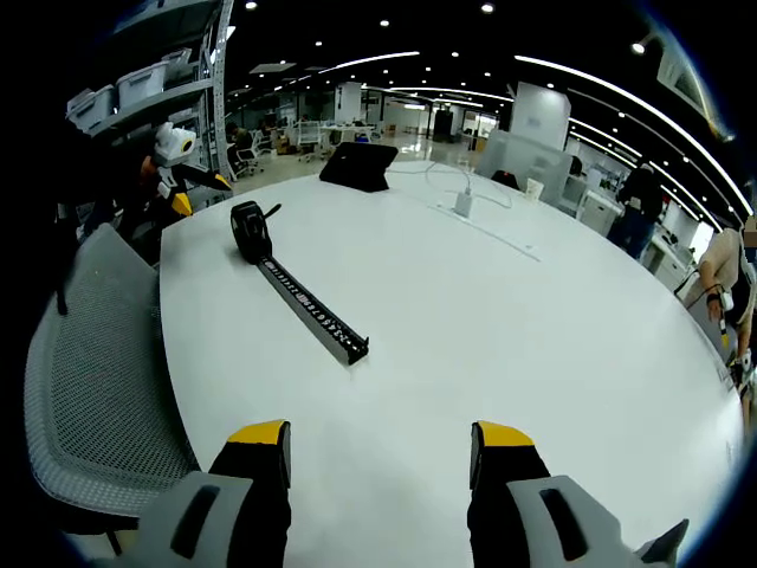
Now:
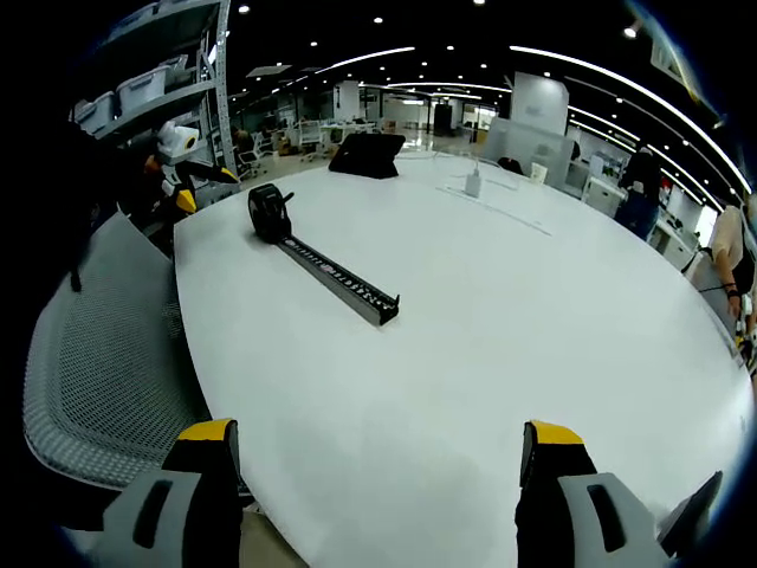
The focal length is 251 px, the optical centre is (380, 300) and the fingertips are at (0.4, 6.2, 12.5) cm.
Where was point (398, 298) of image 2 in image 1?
[367, 340]
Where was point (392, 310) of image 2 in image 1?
[361, 351]
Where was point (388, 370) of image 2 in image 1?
[353, 413]
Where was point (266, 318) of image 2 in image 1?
[241, 349]
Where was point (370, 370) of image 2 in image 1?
[336, 412]
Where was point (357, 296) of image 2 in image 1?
[328, 333]
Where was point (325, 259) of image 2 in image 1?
[301, 288]
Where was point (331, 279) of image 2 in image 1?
[305, 312]
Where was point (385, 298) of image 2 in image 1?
[355, 338]
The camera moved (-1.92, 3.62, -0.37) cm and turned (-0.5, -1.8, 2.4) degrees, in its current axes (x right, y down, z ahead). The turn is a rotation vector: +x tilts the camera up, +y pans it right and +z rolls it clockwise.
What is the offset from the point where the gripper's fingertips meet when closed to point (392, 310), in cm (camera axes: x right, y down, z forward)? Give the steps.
Match in image 1: (361, 351)
Lens distortion: small
With the camera's turn undone = (361, 351) rotated by (0.5, 1.8, -2.4) degrees = (371, 349)
Shift in y = 349 - 310 = 39 px
Pixels from centre = 349 - 300 = 49 px
Depth = (focal length × move down - pixels from centre × move ahead) / shift = (251 × 3.62 - 49 × (-0.37)) / 39 = (908.62 - (-18.13)) / 39 = 926.75 / 39 = 23.8 cm
Right of the camera = (x - centre x) × depth / focal length = (392 - 380) × 23.8 / 251 = 1.1 cm
Down from the camera = (y - centre y) × depth / focal length = (310 - 300) × 23.8 / 251 = 0.9 cm
From the fingertips = (right, down, depth) - fingertips = (1.1, 0.9, 23.8) - (0.4, 6.2, 12.5) = (0.7, -5.3, 11.3) cm
Between the fingers? no
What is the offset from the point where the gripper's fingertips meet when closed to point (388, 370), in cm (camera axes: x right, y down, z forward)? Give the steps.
Match in image 1: (353, 413)
Lens distortion: too large to triangulate
Estimated depth ≈ 20.1 cm
Right of the camera ≈ 0.7 cm
Down from the camera ≈ 5.8 cm
From the fingertips = (right, down, depth) - fingertips = (0.7, 5.8, 20.1) - (0.4, 6.2, 12.5) = (0.3, -0.4, 7.6) cm
Between the fingers? no
